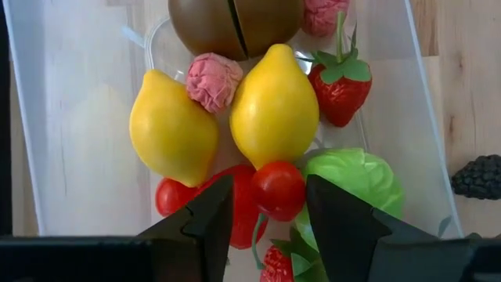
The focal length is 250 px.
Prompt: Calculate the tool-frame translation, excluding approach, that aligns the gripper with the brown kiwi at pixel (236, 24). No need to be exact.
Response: left by 0.02 m, up by 0.07 m

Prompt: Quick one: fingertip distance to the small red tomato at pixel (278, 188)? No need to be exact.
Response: 0.01 m

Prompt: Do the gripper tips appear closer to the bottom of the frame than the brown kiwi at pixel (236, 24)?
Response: yes

